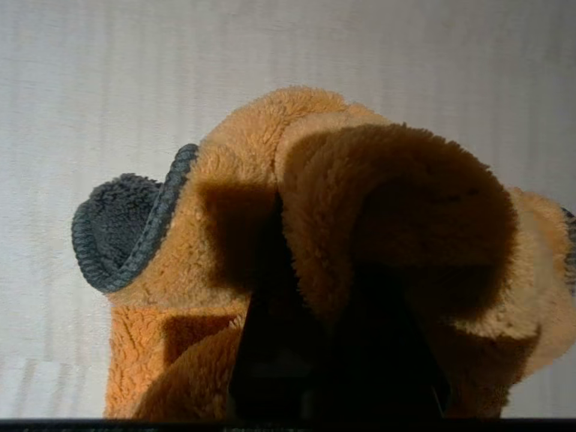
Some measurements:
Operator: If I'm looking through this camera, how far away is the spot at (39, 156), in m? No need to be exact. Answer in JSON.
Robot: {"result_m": 0.18}
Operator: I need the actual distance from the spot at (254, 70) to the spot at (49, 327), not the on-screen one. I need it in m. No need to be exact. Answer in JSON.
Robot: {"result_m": 0.15}
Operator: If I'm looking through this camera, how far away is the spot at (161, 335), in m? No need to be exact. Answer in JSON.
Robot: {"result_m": 0.12}
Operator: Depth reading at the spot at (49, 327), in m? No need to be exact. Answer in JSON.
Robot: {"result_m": 0.18}
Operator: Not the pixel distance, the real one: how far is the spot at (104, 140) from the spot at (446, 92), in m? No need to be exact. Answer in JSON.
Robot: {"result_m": 0.17}
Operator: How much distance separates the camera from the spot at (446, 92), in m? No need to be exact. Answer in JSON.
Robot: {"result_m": 0.19}
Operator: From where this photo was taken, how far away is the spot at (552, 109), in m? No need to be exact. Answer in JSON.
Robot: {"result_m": 0.20}
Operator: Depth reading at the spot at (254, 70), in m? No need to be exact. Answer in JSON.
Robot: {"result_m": 0.19}
